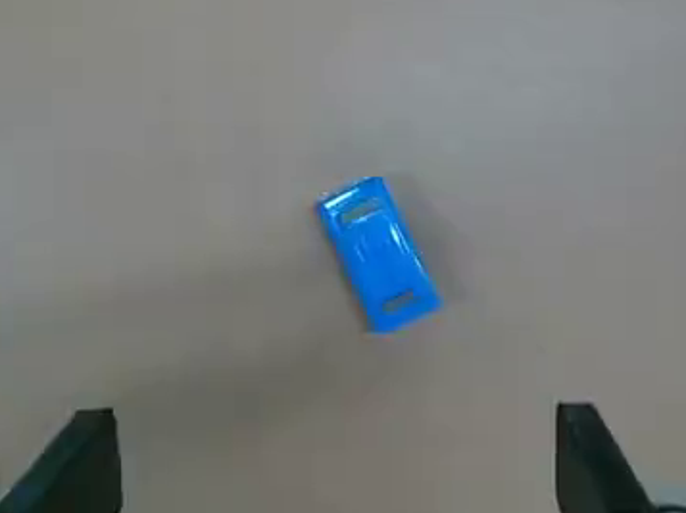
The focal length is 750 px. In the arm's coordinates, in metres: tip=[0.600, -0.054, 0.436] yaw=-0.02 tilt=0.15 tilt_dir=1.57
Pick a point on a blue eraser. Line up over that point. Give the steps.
Blue eraser: pixel (364, 221)
Spot straight below the gripper: (376, 240)
Error right in the image: about -0.008 m
Error up in the image: about 0.013 m
Image right, in the arm's axes = (cos(yaw), sin(yaw)) = (cos(-0.02), sin(-0.02)) = (1.000, -0.020)
Image up, in the arm's axes = (-sin(yaw), cos(yaw)) = (0.020, 1.000)
Move = error right * image right + error up * image up = -0.008 * (1.000, -0.020) + 0.013 * (0.020, 1.000) = (-0.008, 0.013) m
New position = tip + move = (0.600, -0.054) + (-0.008, 0.013) = (0.592, -0.041) m
Distance to move = sqrt((-0.008)^2 + 0.013^2) = 0.015 m
Lined up to begin with (within 0.02 m)? 0.015 < 0.02, so yes
